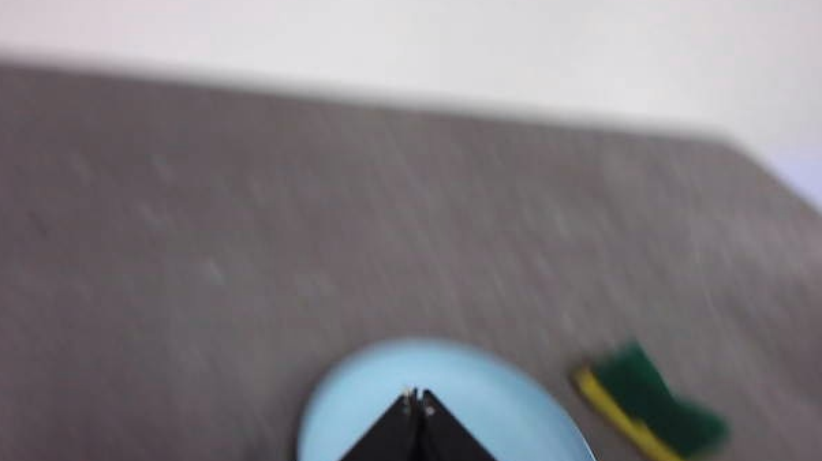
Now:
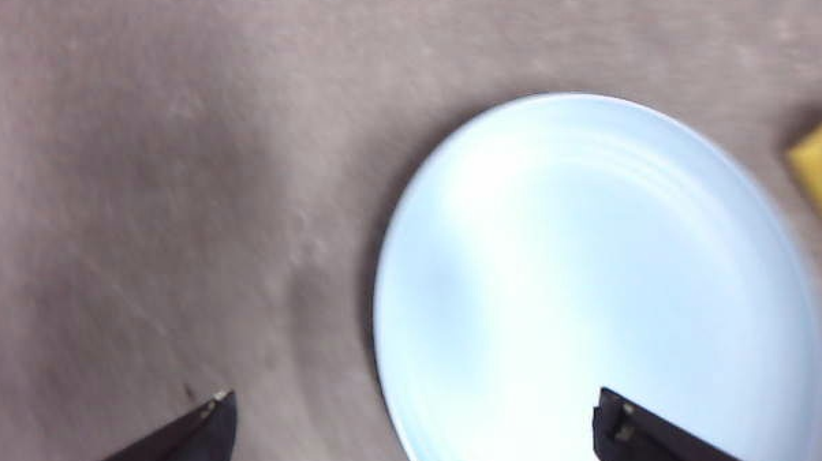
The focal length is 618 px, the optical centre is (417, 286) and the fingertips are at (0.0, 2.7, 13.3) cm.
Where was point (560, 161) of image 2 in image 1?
[418, 376]
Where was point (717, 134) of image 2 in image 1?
[524, 366]
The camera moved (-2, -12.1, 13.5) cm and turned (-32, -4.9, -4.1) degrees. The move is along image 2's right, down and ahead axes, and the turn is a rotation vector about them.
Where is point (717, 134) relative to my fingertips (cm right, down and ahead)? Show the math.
In image 1: (524, 366)
Lens distortion: small
With the camera's turn undone = (524, 366) rotated by (32, 4.9, 4.1) degrees = (600, 12)
Disparity in y = 12 − 134 = -122 px
Pixels from centre = 12 − 286 = -274 px
Depth = (focal length × move down − pixels from centre × move ahead) ÷ disparity = (618 × (-12.1) − (-274) × 13.5) ÷ (-122) = (-7477.8 − (-3699)) ÷ (-122) = -3778.8 ÷ (-122) = 31.0 cm
Right of the camera ≈ 14.9 cm
Down from the camera ≈ -7.6 cm
Offset = (right, down, depth) − fingertips = (14.9, -7.6, 31.0) − (0.0, 2.7, 13.3) = (14.9, -10.3, 17.7) cm
Between the fingers? no
